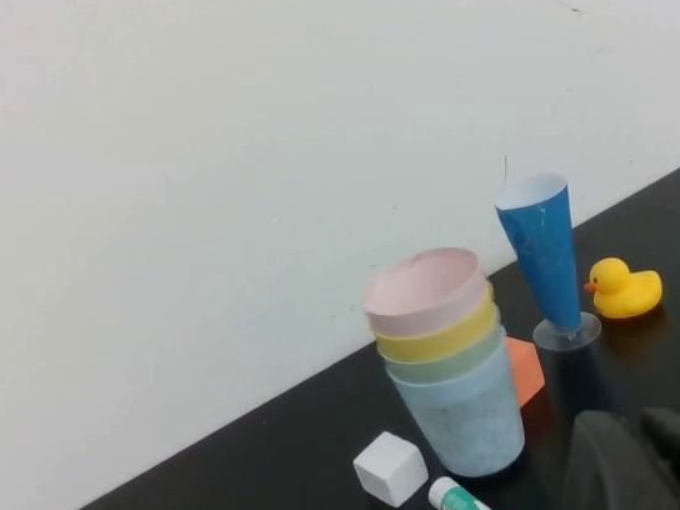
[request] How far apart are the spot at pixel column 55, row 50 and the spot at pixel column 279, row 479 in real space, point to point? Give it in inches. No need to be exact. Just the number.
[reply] 14
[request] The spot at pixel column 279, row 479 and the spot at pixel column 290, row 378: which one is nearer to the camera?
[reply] spot at pixel column 279, row 479
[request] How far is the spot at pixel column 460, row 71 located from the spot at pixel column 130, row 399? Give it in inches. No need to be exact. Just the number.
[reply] 16
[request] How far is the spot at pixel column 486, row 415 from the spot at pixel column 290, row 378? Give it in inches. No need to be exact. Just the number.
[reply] 10
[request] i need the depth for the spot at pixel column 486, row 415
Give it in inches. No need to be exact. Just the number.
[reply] 19
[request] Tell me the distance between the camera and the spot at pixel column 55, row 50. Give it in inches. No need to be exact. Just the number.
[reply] 21
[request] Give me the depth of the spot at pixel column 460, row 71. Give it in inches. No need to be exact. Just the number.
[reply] 27
